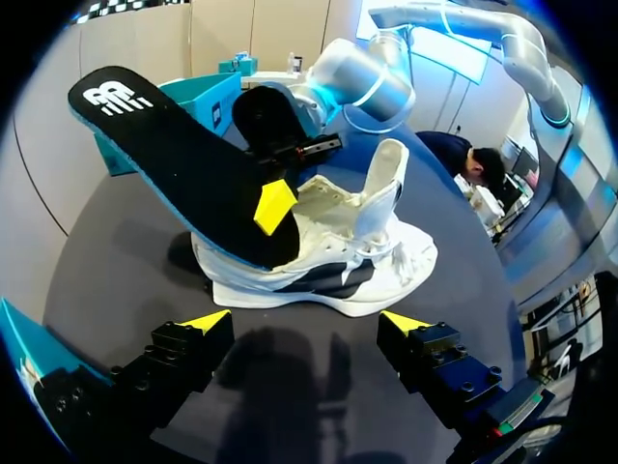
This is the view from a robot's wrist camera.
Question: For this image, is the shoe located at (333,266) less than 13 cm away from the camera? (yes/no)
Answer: no

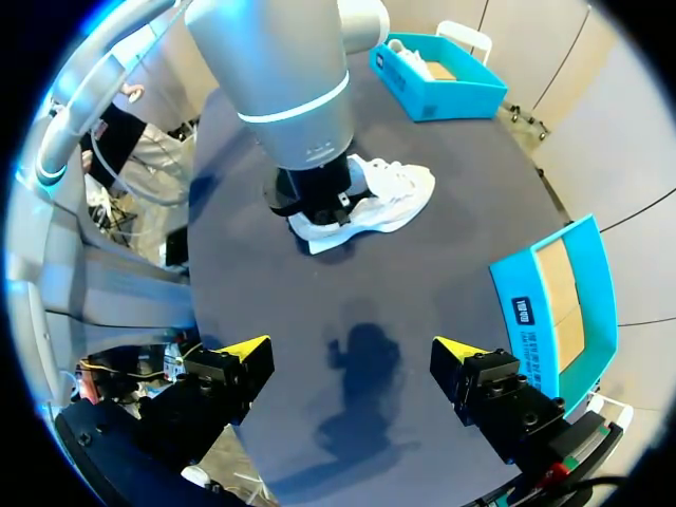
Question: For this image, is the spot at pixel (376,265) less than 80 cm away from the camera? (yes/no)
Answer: yes

